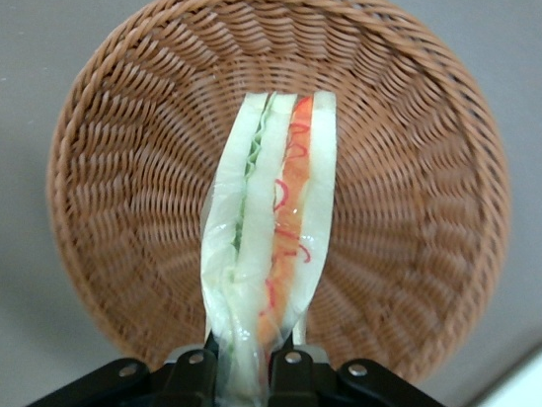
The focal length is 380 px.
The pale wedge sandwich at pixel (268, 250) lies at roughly fifteen centimetres from the camera.
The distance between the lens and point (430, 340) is twenty-five centimetres.
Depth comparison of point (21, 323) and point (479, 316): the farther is point (21, 323).
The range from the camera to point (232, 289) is fourteen centimetres.
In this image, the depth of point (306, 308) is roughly fourteen centimetres.
